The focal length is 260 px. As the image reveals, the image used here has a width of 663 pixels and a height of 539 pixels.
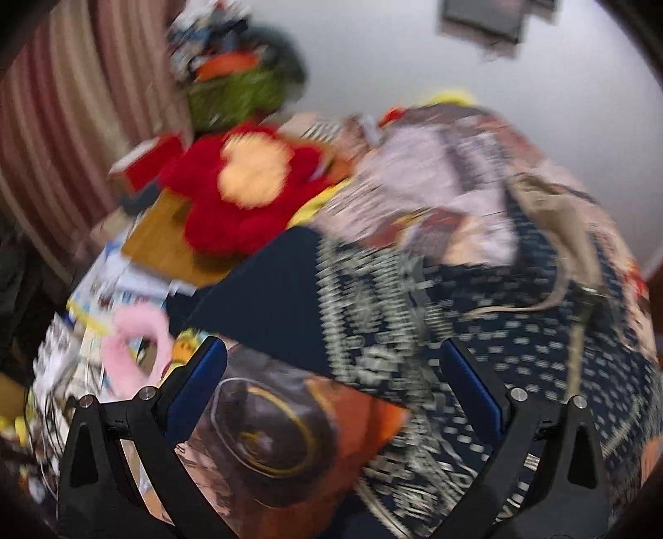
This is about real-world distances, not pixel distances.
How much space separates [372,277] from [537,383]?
23.9cm

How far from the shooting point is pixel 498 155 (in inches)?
16.76

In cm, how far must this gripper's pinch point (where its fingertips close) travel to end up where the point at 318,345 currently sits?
7.1

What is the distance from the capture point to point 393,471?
6.77 inches

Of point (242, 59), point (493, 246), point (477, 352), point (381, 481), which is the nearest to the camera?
point (381, 481)

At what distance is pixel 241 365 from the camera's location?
180 millimetres

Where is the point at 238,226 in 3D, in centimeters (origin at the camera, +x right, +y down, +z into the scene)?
(-13.4, -5.7, 34.3)

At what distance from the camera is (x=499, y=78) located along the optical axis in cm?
78.0

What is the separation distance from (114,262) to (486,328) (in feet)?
2.36

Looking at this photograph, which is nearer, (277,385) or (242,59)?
(277,385)

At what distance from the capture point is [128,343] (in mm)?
348

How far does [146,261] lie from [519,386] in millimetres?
594

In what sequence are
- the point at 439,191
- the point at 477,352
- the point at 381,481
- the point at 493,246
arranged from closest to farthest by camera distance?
the point at 381,481 → the point at 477,352 → the point at 493,246 → the point at 439,191

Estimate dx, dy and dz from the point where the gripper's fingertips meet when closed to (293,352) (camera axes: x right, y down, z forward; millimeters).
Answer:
(-30, 32, 60)

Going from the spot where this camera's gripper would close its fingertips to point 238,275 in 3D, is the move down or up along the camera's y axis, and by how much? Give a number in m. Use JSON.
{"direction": "up", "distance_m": 0.027}

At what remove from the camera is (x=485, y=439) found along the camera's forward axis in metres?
0.06

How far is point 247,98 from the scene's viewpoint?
3.347ft

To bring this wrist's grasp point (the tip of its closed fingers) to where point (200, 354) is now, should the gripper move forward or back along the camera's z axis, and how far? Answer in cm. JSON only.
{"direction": "back", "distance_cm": 3.9}

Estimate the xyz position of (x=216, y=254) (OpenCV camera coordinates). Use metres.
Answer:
(-0.187, -0.019, 0.379)

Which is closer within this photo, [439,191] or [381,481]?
[381,481]

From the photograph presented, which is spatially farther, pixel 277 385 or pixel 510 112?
pixel 510 112

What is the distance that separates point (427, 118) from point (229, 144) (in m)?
0.42

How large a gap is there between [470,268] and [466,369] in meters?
0.24

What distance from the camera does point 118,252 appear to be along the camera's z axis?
44.2cm

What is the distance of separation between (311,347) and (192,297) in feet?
0.84

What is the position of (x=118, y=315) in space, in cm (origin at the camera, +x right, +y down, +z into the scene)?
(-39.7, 9.0, 34.0)

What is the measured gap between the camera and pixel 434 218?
1.088 feet
